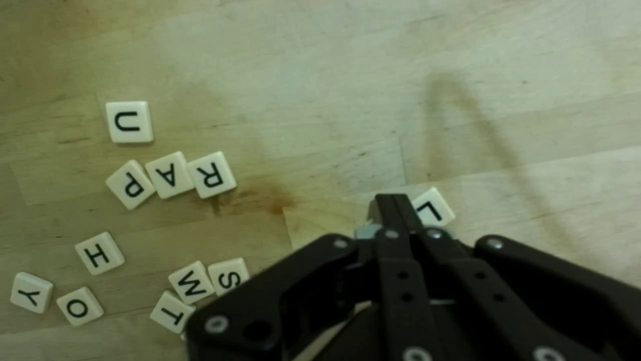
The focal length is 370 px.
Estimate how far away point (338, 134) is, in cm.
16.9
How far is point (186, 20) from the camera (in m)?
0.16
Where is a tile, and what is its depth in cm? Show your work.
Position in the image: (32, 290)
Endpoints: (12, 286), (50, 298)
Size in the image = √((50 − 12)² + (298 − 286)²) = 40 px
Physical size ≈ 2.0 cm
Distance from the camera = focal length × physical size ÷ size in the image = 370 × 2.0 ÷ 40 = 18.5 cm
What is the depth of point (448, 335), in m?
0.09
